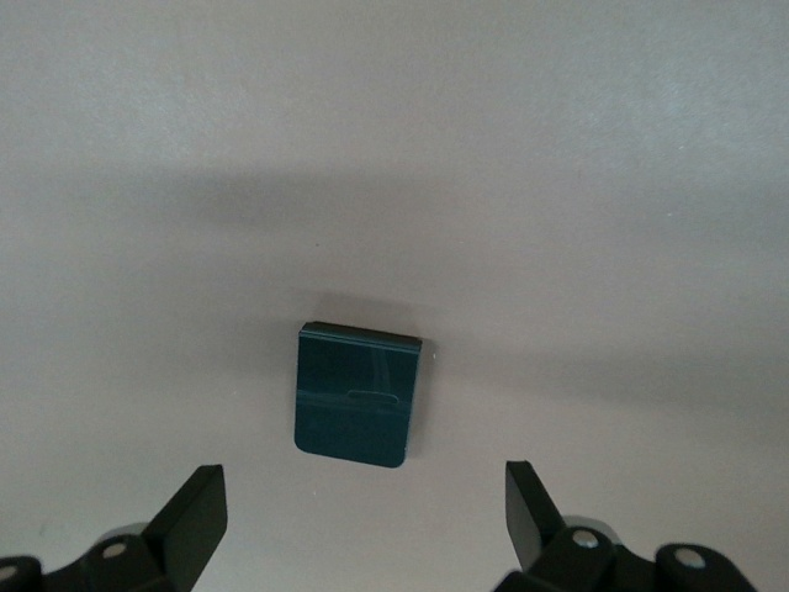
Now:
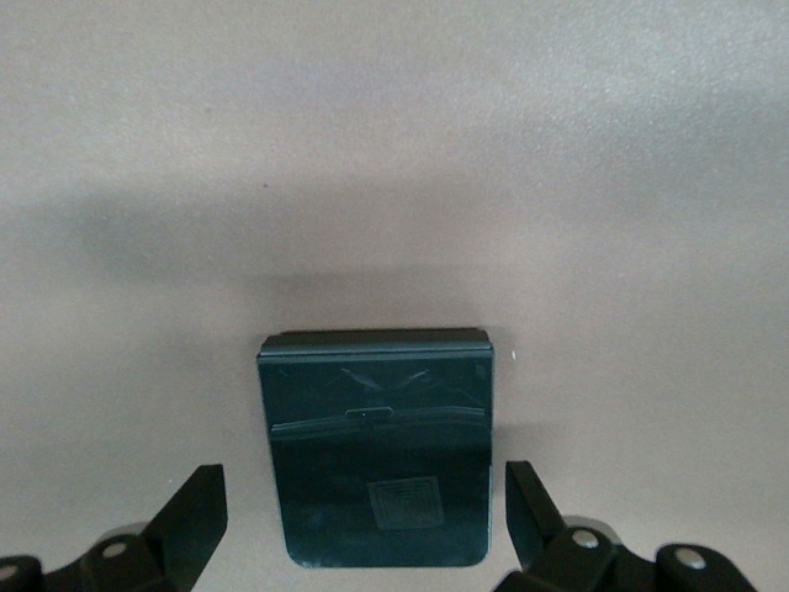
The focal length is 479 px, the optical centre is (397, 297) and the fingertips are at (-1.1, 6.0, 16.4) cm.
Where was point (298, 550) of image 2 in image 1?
[301, 440]
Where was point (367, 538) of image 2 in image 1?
[339, 441]
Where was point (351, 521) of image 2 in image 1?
[333, 430]
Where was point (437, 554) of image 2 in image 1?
[375, 457]
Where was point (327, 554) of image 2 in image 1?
[316, 445]
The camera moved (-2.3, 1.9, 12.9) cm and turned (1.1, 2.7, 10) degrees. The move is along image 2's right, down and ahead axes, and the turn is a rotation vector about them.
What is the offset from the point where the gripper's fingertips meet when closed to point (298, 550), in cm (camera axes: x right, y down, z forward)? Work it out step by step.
Match in image 1: (301, 440)
Lens distortion: small
Without the rotation = (301, 440) rotated by (-1.1, -2.7, -10) degrees = (304, 468)
Parallax in y = 468 − 550 = -82 px
Pixels from centre = 468 − 297 = 171 px
Depth = (focal length × move down − pixels from centre × move ahead) ÷ parallax = (479 × 1.9 − 171 × 12.9) ÷ (-82) = (910.1 − 2205.9) ÷ (-82) = -1295.8 ÷ (-82) = 15.8 cm
Right of the camera = (x − centre x) × depth ÷ focal length = (298 − 397) × 15.8 ÷ 479 = -3.3 cm
Down from the camera = (y − centre y) × depth ÷ focal length = (550 − 297) × 15.8 ÷ 479 = 8.3 cm
From the fingertips = (right, down, depth) − fingertips = (-3.3, 8.3, 15.8) − (-1.1, 6.0, 16.4) = (-2.2, 2.3, -0.6) cm
Between the fingers? no
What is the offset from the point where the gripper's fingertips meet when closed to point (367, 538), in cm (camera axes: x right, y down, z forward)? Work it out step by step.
Match in image 1: (339, 441)
Lens distortion: small
Without the rotation = (339, 441) rotated by (-1.1, -2.7, -10) degrees = (343, 462)
Parallax in y = 462 − 538 = -76 px
Pixels from centre = 462 − 297 = 165 px
Depth = (focal length × move down − pixels from centre × move ahead) ÷ parallax = (479 × 1.9 − 165 × 12.9) ÷ (-76) = (910.1 − 2128.5) ÷ (-76) = -1218.4 ÷ (-76) = 16.0 cm
Right of the camera = (x − centre x) × depth ÷ focal length = (367 − 397) × 16.0 ÷ 479 = -1.0 cm
Down from the camera = (y − centre y) × depth ÷ focal length = (538 − 297) × 16.0 ÷ 479 = 8.1 cm
From the fingertips = (right, down, depth) − fingertips = (-1.0, 8.1, 16.0) − (-1.1, 6.0, 16.4) = (0.1, 2.1, -0.4) cm
Between the fingers? no
